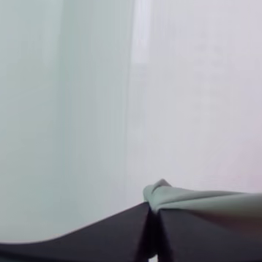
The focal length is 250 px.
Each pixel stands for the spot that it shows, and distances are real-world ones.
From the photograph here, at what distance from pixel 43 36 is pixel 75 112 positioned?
146mm

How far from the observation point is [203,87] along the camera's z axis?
1.293ft

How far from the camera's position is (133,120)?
42.2cm

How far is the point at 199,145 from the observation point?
1.367ft

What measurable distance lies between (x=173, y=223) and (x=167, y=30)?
367 millimetres

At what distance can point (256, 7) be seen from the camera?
34.5 centimetres

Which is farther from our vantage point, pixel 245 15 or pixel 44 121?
pixel 44 121

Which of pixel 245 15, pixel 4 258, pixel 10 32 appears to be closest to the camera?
pixel 4 258

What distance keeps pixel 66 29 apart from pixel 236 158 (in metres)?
0.367

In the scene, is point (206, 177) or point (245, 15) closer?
point (245, 15)

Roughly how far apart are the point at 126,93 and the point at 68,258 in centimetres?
38.1

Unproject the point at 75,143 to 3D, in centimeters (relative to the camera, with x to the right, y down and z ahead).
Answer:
(-10.0, 2.2, 44.5)

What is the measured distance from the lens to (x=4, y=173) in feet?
1.583

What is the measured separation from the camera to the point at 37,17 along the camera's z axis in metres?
0.396

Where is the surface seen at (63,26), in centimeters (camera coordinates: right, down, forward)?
(-11.8, -17.9, 39.5)

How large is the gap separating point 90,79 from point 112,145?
4.67 inches

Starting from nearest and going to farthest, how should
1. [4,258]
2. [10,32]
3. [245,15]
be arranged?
[4,258], [245,15], [10,32]

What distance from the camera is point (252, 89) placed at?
38.3cm

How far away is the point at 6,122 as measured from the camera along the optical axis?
0.452 metres

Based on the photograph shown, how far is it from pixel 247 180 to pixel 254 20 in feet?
0.923

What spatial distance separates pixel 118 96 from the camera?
41.6cm

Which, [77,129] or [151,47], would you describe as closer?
[151,47]

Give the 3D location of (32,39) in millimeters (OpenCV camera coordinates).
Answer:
(-177, -162, 406)
